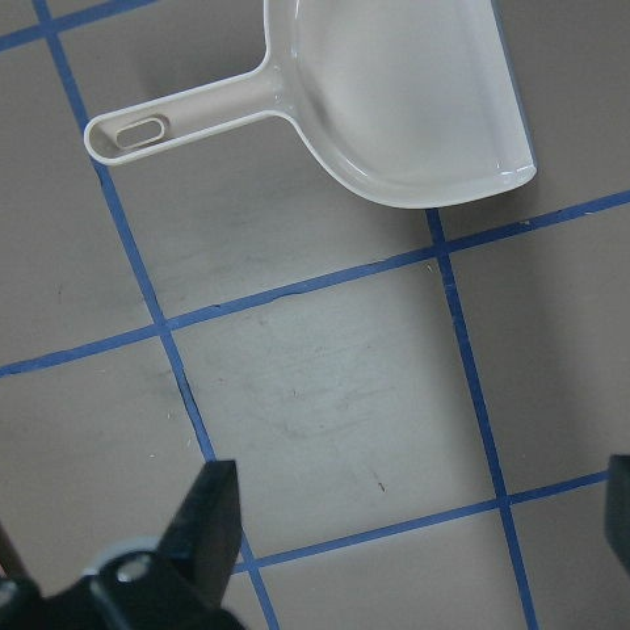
<question>In this image, how far are the gripper's fingertips from the dustpan handle at (129, 134)?</question>
<answer>32.0 cm</answer>
